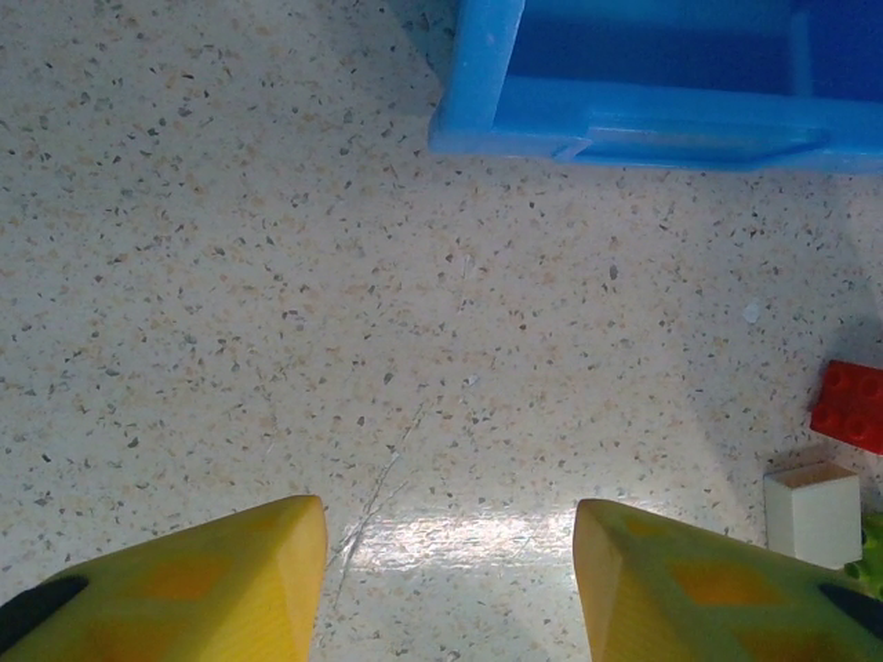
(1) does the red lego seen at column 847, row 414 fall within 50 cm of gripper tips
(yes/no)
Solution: Yes.
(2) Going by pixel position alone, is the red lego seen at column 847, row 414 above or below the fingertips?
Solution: Above.
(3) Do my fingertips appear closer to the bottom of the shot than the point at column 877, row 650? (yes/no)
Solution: No.
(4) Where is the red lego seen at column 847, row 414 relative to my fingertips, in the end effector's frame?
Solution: Right: 15.9 cm / down: 5.4 cm / forward: 11.0 cm.
